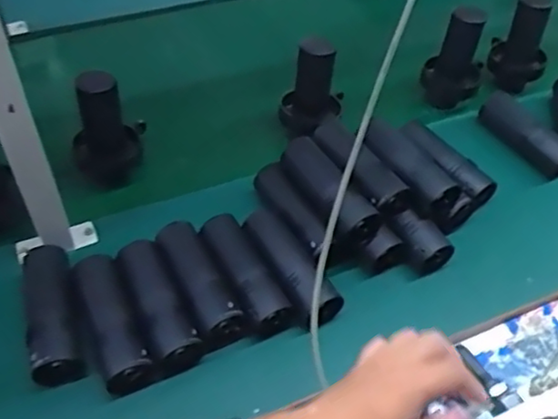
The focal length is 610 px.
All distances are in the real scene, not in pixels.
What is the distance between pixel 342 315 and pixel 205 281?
0.583ft

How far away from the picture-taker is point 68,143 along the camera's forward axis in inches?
34.75

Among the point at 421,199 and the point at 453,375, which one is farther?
the point at 421,199

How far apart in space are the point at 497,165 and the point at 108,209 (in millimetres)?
593

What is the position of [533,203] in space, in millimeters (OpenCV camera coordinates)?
(380, -9, 911)

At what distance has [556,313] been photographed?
0.791 meters

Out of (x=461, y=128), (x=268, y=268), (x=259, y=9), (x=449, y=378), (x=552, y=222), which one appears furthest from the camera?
(x=259, y=9)

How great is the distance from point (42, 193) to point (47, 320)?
0.148m

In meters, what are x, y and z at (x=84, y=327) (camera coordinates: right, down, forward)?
(-0.215, 0.130, 0.672)

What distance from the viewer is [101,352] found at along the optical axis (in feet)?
2.167

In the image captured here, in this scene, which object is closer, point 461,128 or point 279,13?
point 461,128

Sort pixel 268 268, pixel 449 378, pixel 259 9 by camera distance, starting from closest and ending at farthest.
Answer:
1. pixel 449 378
2. pixel 268 268
3. pixel 259 9

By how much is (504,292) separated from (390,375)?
392mm

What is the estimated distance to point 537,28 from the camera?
1039 millimetres

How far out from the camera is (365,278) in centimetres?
80.0

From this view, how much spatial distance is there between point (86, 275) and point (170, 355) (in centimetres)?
14.9

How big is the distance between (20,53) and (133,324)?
2.630ft

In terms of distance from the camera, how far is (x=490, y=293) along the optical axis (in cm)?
79.3

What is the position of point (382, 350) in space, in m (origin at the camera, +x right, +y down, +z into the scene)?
(0.084, 0.114, 0.493)

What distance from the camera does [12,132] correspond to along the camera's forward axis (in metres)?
0.635

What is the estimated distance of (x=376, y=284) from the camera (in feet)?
2.603

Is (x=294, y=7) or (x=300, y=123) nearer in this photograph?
(x=300, y=123)

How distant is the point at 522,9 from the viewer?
3.391 ft
